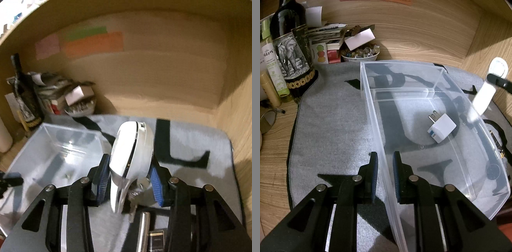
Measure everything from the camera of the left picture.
* **the chrome handle at (143,231)/the surface at (172,54) farther from lens:** The surface at (172,54).
* **farther object (the surface at (77,86) | the surface at (157,39)):** The surface at (77,86).
* **depth at the bin at (69,136):** 24 centimeters.
* **the surface at (88,91) distance to camera:** 37 centimeters.
* **est. distance the bin at (69,136) to the chrome handle at (143,231):** 23 centimeters.
* **the surface at (88,91) / the surface at (45,143) distance:** 21 centimeters.
* **measured depth of the surface at (161,162):** 24 centimeters.
